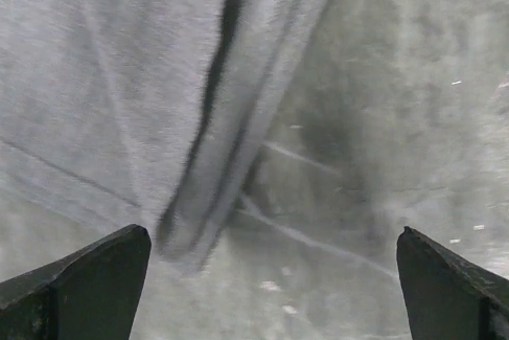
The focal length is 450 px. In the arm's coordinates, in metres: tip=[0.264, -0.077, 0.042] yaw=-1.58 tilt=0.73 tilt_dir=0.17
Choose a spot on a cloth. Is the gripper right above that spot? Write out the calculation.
Cloth: at (76, 52)
Going straight down, the gripper lands at: (288, 206)
Error right in the picture ≈ -0.088 m
Error up in the picture ≈ 0.061 m
Picture right, in the arm's axes = (cos(yaw), sin(yaw)) = (cos(-1.58), sin(-1.58)) = (-0.009, -1.000)
Picture up, in the arm's axes = (-sin(yaw), cos(yaw)) = (1.000, -0.009)
Move = error right · picture right + error up · picture up = -0.088 · (-0.009, -1.000) + 0.061 · (1.000, -0.009) = (0.062, 0.087) m
Target = tip + move = (0.264, -0.077) + (0.062, 0.087) = (0.326, 0.010) m
Length of the move = √(0.062² + 0.087²) = 0.107 m
Lined up (within 0.02 m)? 0.107 ≥ 0.02, so no
